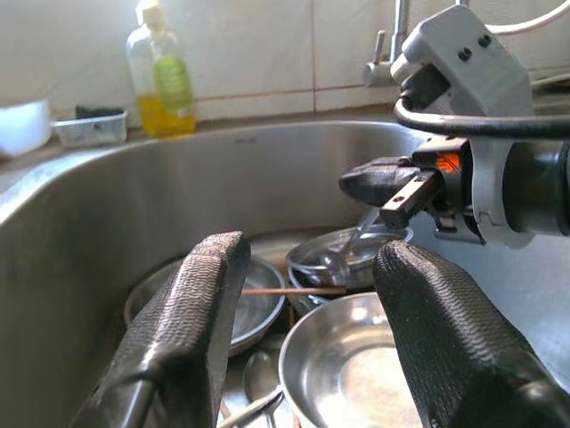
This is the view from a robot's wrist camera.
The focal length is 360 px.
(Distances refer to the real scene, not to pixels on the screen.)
Operator: dist the point at [228, 98] to the point at [13, 296]? Roughly is fine.
Robot: Around 0.37 m, point to point.
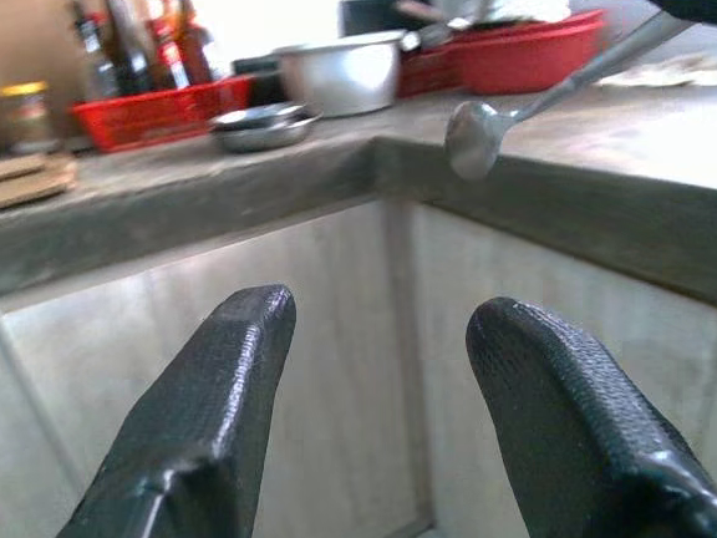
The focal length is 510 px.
Operator: dist the point at [412, 335] to the point at [476, 331]? Roughly is fine.
Robot: Around 0.72 m, point to point.
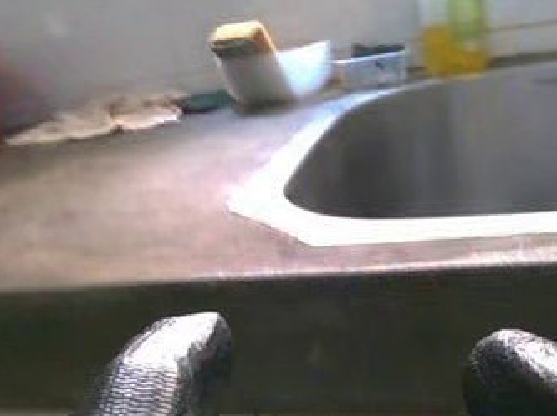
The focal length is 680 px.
Operator: dist the point at [35, 5] to the point at [117, 308]? Roughly is fine.
Robot: Around 0.70 m, point to point.
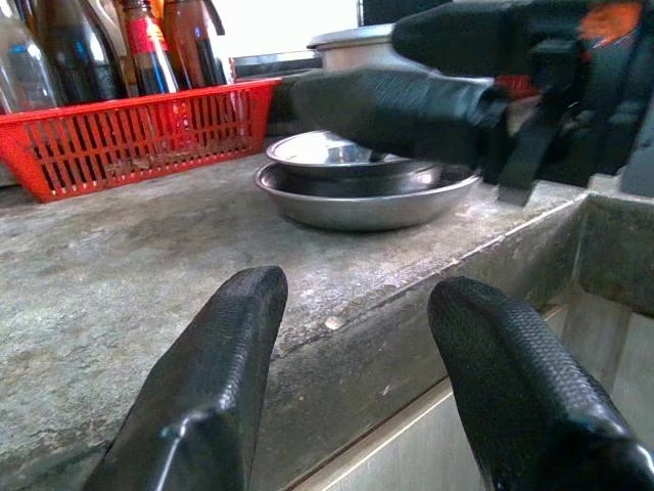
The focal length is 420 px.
Operator: dist the point at [166, 65] to the point at [569, 297]? Roughly is fine.
Robot: Around 0.45 m, point to point.
